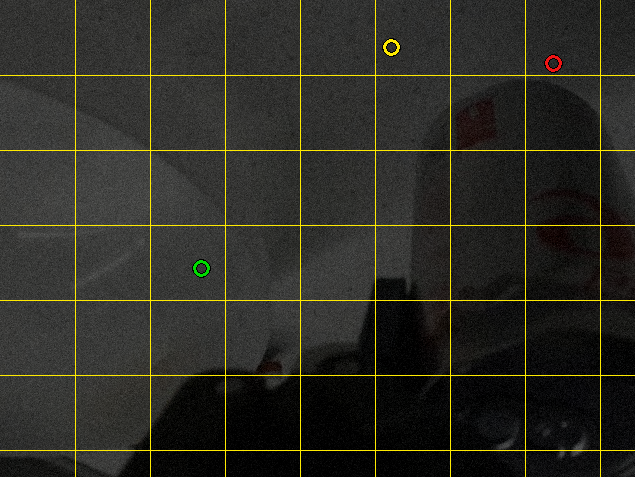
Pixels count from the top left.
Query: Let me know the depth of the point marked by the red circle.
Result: Approximately 0.292 meters.
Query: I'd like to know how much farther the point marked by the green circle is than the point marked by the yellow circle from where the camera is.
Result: Approximately 0.049 meters.
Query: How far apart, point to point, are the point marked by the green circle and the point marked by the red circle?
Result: Approximately 0.176 meters.
